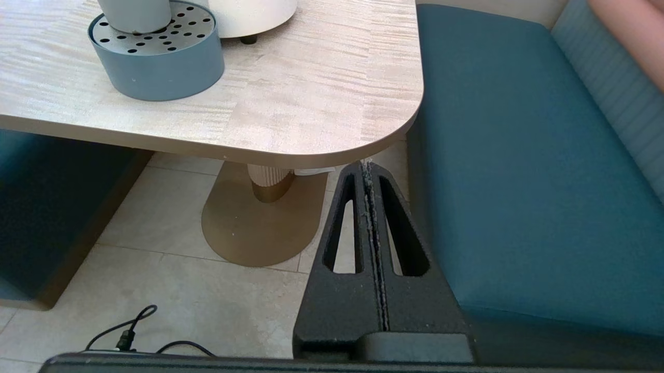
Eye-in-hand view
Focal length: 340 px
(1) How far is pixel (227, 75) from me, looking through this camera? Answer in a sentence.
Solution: I'd say 15.3 inches.
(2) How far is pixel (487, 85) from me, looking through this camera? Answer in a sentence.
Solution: I'd say 37.0 inches.
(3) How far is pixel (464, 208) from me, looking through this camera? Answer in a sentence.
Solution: I'd say 26.4 inches.
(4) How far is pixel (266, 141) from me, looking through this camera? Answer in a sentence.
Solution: I'd say 12.8 inches.
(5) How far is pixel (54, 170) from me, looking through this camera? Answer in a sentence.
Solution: I'd say 30.8 inches.
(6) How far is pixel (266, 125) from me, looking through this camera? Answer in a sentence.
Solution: I'd say 13.4 inches.
